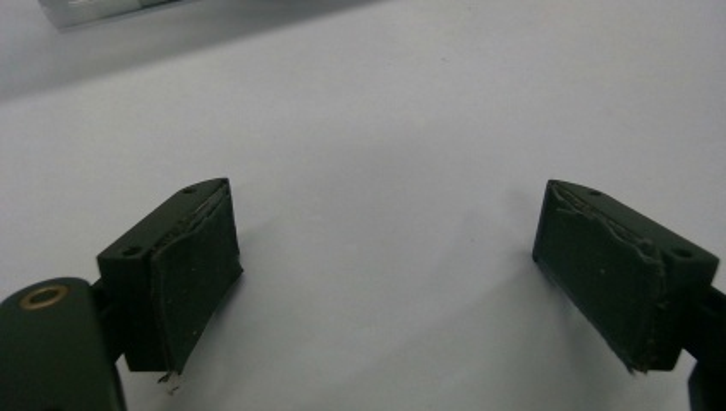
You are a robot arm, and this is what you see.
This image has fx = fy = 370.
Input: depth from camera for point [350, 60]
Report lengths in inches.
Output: About 6.0 inches from the camera.
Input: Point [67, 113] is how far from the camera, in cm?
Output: About 13.1 centimetres.
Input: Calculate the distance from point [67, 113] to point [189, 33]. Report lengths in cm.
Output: It comes to 5.9 centimetres.
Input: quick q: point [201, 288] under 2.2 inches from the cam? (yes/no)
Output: no
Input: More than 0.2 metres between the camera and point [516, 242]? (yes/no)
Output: no
